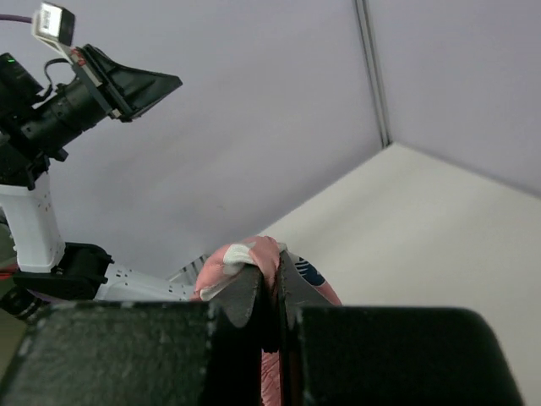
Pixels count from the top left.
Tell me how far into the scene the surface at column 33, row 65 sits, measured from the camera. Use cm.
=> 60.3 centimeters
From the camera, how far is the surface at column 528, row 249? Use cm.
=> 63.6 centimeters
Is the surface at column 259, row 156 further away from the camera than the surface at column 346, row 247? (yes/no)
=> Yes
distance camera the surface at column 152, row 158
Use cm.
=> 79.5 centimeters
